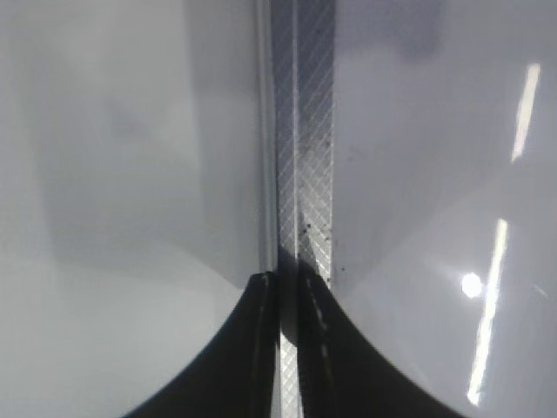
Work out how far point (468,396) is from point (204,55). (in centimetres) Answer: About 14.9cm.
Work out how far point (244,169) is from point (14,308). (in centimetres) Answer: About 7.4cm.
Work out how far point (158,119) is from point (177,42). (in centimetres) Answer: About 2.0cm.
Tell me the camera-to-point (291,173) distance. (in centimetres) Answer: Approximately 10.5cm.
